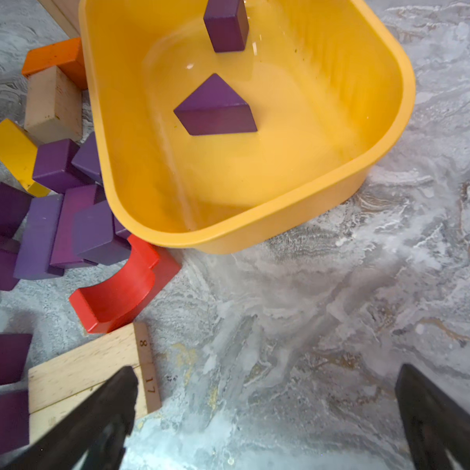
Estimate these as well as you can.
The red arch at (125, 285) lies ahead of the gripper tips, along the gripper axis, by 8 cm.
The red arch at (125, 285) is positioned to the gripper's left.
